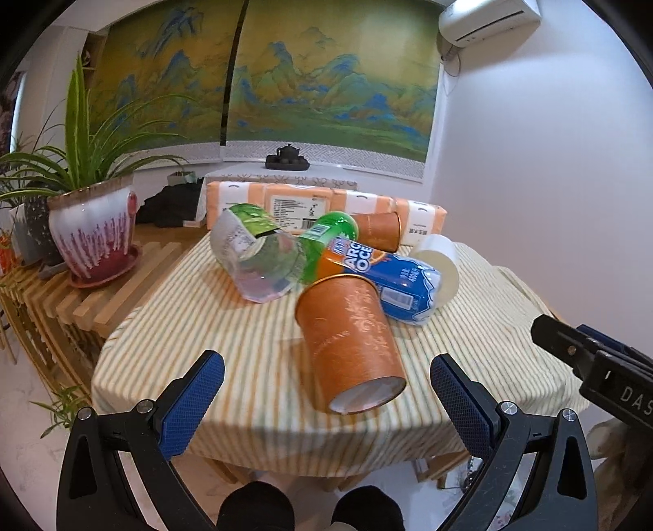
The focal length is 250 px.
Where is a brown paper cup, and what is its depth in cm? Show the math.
Location: (338, 314)
Edges: (311, 356), (389, 328)
Size in pixels = √((389 - 311)² + (356 - 328)²) = 83 px
Real size ≈ 5.6 cm
Distance = focal length × real size / size in pixels = 250 × 5.6 / 83 = 16.9 cm
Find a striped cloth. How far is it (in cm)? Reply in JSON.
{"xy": [268, 419], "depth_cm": 14.7}
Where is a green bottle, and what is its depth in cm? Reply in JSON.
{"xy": [336, 224], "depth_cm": 33.3}
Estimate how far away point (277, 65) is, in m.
1.234
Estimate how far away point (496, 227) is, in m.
1.049
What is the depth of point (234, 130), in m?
1.456
